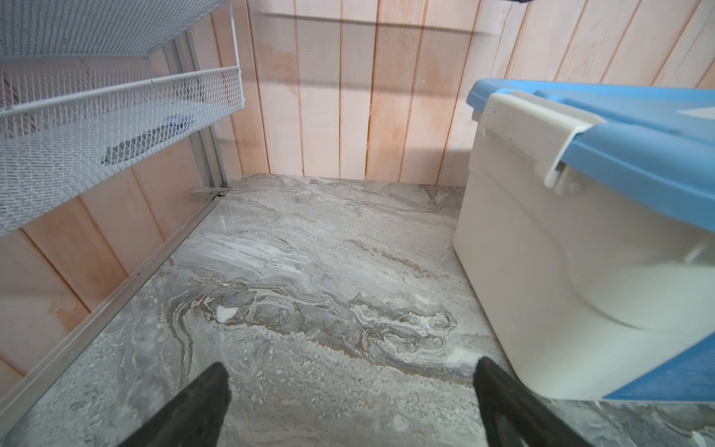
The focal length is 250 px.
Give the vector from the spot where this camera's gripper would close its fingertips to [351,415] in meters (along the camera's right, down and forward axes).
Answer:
(0.002, 0.076, 0.090)

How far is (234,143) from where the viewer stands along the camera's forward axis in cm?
46.6

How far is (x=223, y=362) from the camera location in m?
0.210

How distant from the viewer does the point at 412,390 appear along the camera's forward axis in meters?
0.199

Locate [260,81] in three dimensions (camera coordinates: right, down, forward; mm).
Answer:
(-147, -228, 411)

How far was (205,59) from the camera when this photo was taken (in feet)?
1.306

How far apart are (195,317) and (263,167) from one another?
31.4cm

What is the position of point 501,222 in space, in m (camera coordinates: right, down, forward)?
(0.133, -0.007, 0.219)

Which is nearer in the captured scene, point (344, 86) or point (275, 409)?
point (275, 409)

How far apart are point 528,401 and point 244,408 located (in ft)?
0.621

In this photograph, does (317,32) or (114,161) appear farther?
(317,32)

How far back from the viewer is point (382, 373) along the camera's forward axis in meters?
0.208

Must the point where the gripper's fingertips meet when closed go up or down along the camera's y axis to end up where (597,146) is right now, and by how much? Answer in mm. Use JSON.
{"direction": "up", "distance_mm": 88}

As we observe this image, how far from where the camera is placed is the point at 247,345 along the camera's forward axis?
222mm

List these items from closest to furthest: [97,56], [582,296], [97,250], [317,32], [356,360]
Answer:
[582,296]
[356,360]
[97,56]
[97,250]
[317,32]

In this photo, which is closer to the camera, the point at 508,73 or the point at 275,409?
the point at 275,409

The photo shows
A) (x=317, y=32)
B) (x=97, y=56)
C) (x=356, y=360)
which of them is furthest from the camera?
(x=317, y=32)

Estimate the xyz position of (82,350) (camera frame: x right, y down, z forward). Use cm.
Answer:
(-22.9, 9.6, 21.3)

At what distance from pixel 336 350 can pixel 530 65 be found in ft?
1.537

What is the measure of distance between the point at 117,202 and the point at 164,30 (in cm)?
19.6

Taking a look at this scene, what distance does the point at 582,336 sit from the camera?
0.154 metres

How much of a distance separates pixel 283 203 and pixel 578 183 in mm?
358

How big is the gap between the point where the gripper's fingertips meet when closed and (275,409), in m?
0.129

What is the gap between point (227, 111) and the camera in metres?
0.302

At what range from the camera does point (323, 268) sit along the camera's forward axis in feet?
0.978

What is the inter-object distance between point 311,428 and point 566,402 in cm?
20.0

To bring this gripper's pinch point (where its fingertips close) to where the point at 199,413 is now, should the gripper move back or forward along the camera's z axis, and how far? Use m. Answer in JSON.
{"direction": "back", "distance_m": 0.018}
